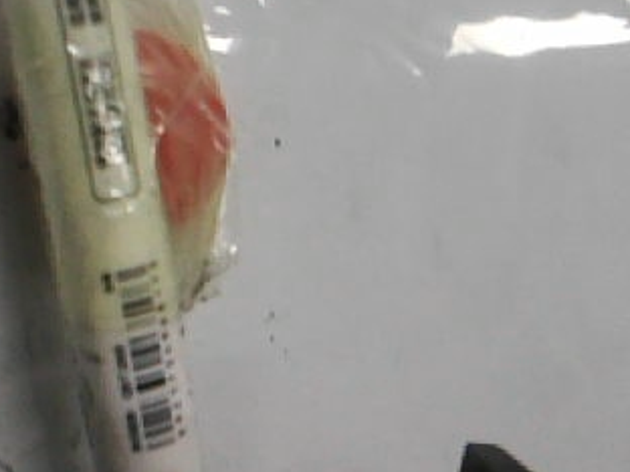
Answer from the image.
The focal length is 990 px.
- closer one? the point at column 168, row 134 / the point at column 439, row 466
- the point at column 168, row 134
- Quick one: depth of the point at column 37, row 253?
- 14.1 centimetres
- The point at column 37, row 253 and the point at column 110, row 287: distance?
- 2.4 centimetres
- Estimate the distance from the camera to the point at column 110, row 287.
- 12.2 centimetres
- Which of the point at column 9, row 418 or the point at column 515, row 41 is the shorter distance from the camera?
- the point at column 9, row 418
